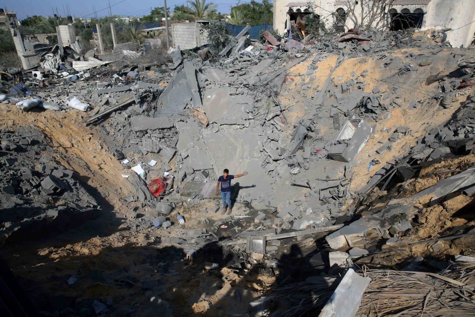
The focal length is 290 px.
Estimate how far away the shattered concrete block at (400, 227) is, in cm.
457.0
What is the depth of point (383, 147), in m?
7.078
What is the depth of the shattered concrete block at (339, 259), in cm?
434.8
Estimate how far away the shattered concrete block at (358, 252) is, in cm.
441.0
